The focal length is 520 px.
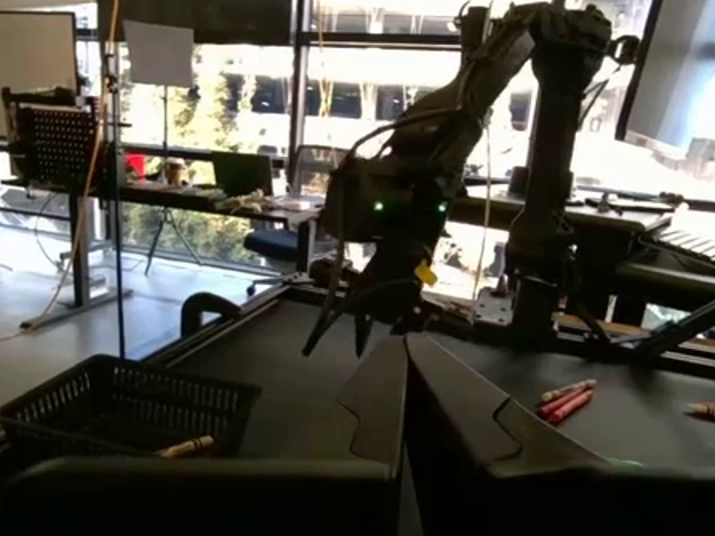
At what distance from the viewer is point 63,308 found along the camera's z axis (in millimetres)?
2843

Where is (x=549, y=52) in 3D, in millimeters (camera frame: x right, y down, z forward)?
(218, -246, 597)

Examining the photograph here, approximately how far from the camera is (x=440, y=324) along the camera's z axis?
28.93 inches

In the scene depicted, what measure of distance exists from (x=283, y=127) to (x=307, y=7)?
2.404ft

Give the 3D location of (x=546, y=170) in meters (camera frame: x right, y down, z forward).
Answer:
(0.231, -0.120, 0.644)

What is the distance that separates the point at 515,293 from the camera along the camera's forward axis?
709 millimetres

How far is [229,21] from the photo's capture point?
3.279 metres

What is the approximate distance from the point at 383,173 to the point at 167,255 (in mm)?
3532

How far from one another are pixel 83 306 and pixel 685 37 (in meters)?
2.957

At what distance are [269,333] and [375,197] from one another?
0.284 meters

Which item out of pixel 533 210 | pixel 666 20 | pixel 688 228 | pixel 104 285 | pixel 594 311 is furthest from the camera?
pixel 104 285

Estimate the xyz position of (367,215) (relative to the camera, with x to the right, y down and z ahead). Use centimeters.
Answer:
(0.8, -4.6, 45.1)

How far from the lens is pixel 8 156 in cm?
233.1

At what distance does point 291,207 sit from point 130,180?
30.95 inches

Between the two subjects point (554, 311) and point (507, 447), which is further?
point (554, 311)

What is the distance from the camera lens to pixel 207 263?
3622 mm

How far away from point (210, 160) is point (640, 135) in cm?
214.0

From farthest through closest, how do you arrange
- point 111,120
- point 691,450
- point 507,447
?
point 111,120, point 691,450, point 507,447

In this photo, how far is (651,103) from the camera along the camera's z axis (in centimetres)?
93.7

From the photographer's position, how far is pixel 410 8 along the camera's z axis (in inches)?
118.94

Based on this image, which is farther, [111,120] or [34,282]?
[34,282]

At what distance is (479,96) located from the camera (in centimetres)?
50.3

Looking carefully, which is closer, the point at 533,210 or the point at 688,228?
the point at 533,210
